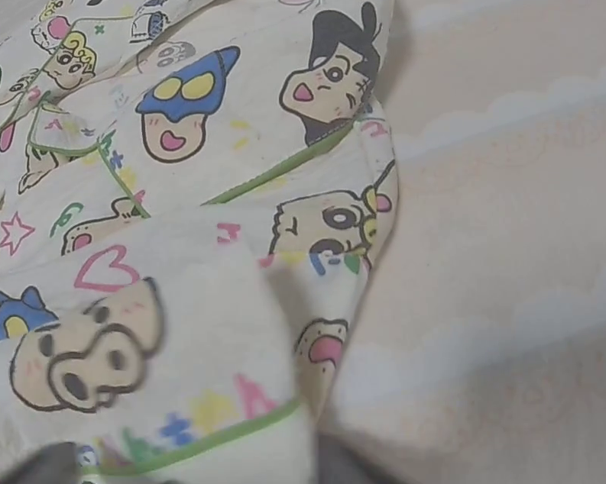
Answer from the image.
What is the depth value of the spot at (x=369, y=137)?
14.7 cm
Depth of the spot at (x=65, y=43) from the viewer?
21.7 cm
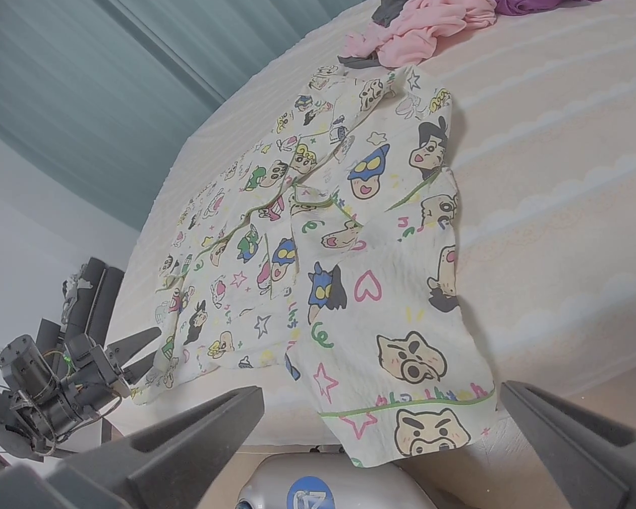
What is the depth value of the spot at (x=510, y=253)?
14.0 cm
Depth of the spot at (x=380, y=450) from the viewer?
13.9 cm
